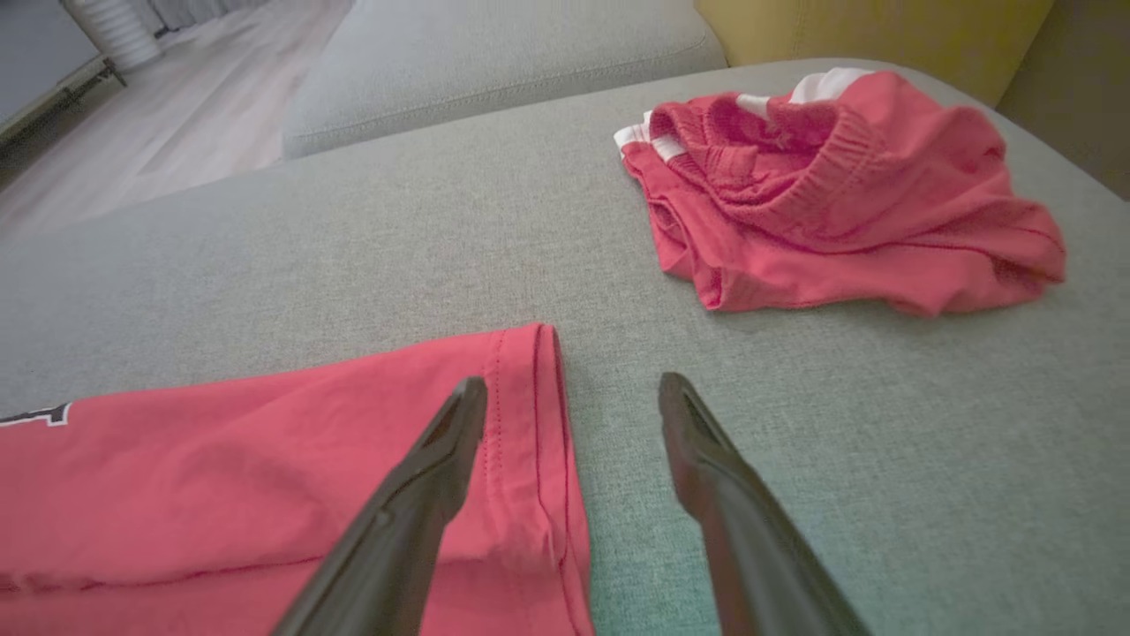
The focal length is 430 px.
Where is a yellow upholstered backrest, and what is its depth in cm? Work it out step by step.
Position in the image: (955, 38)
Opposite edges: (726, 52), (1024, 52)
Size in the image = 1024 - 726 = 298 px
True size ~ 31.8 cm
Distance from the camera = focal length * true size / size in the image = 430 * 31.8 / 298 = 45.9 cm
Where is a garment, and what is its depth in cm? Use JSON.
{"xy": [830, 195], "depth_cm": 16.1}
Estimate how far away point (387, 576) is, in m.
0.060
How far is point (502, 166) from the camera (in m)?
0.279
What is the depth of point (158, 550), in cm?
13.7
